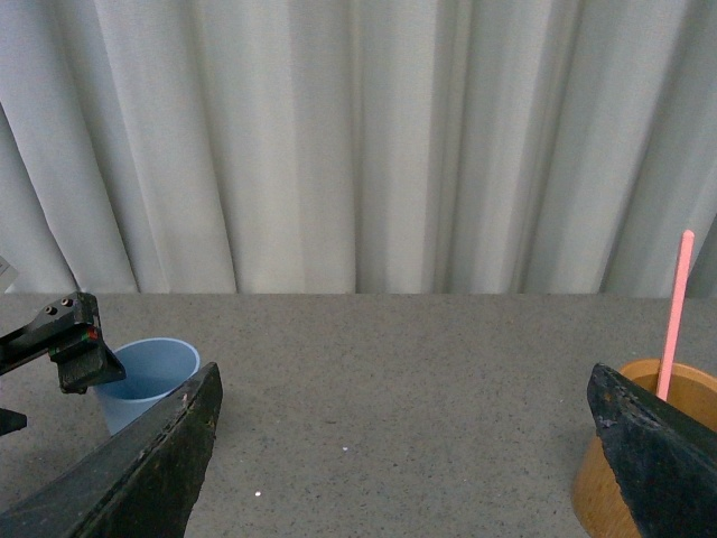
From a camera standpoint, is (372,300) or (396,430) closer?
(396,430)

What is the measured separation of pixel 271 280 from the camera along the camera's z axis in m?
0.64

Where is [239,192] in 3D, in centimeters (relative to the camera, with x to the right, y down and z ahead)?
(-15.8, -10.8, 58.8)

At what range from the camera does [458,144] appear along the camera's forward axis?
598 mm

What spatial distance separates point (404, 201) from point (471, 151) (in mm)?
113

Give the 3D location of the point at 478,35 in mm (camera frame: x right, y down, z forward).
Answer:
(142, -284, 526)

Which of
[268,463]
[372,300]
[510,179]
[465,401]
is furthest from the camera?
[372,300]

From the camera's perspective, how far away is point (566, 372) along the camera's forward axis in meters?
0.50

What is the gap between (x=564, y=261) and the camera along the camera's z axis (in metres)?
0.64

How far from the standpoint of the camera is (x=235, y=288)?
2.148 ft

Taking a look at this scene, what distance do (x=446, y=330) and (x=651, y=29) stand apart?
398mm

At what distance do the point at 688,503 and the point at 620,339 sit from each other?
0.55m

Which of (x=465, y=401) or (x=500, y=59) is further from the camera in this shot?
(x=500, y=59)

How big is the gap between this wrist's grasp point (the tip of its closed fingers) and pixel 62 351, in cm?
29.6

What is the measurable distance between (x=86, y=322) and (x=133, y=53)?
0.31m

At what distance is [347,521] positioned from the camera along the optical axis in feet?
1.16

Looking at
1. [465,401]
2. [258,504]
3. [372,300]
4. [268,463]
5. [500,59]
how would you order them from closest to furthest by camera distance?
[258,504]
[268,463]
[465,401]
[500,59]
[372,300]

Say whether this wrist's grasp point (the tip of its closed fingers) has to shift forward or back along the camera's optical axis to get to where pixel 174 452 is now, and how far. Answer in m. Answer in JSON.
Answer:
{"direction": "back", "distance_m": 0.022}

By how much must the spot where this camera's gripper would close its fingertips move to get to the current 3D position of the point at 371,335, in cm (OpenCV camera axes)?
(0.7, 5.4, 45.4)

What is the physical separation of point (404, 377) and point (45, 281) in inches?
20.77

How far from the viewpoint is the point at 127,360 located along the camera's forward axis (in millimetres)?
374

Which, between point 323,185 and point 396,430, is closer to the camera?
point 396,430

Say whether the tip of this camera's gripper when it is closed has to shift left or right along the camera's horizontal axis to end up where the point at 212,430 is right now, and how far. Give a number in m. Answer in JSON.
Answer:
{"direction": "left", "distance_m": 0.039}

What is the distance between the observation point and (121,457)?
0.228 feet

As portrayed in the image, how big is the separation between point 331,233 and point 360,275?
111 mm

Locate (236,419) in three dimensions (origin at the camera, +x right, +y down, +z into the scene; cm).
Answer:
(-12.2, 14.5, 44.3)

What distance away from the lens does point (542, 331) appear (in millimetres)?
563
